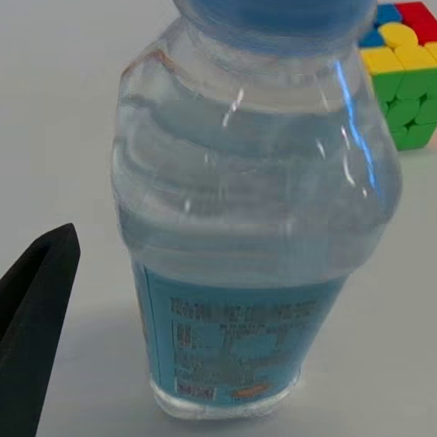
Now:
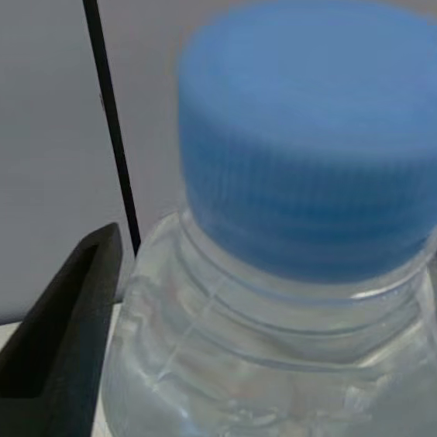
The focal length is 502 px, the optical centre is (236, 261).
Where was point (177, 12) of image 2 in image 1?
out of view
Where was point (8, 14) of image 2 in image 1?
out of view
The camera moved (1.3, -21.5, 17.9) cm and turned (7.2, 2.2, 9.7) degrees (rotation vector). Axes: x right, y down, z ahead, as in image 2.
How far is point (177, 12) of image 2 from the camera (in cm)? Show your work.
In image 1: out of view, so can't triangulate
Depth by eye ≈ 15.3 cm
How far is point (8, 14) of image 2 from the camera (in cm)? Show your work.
In image 1: out of view, so can't triangulate
Depth by eye ≈ 14.0 cm
